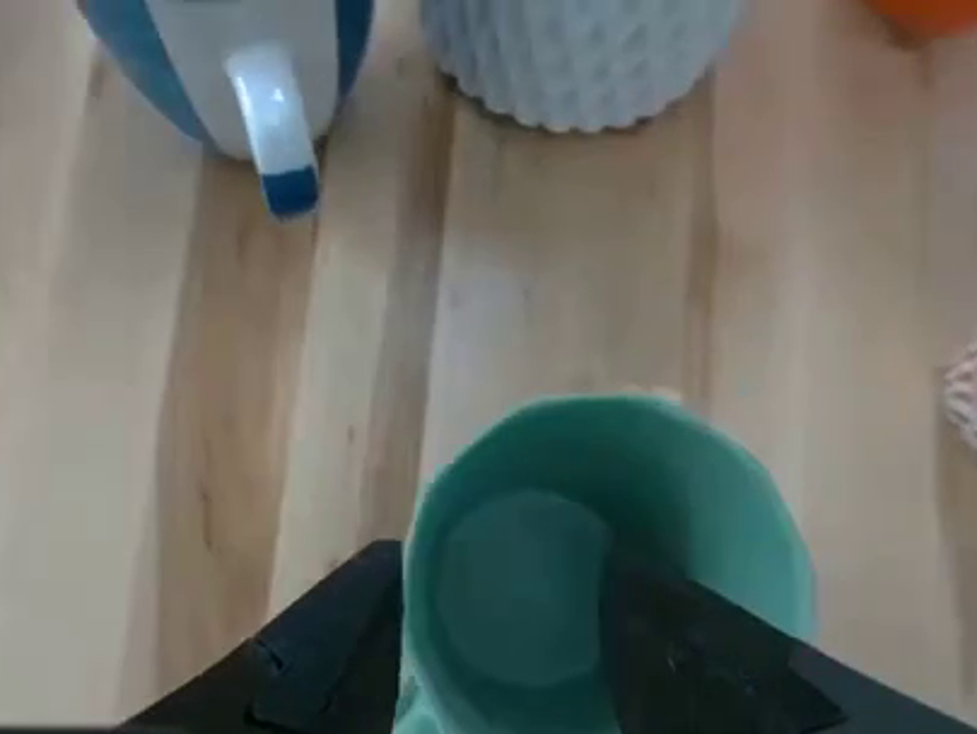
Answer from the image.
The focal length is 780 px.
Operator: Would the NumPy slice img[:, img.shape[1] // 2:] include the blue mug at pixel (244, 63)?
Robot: No.
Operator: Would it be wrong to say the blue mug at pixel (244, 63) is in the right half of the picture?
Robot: Yes.
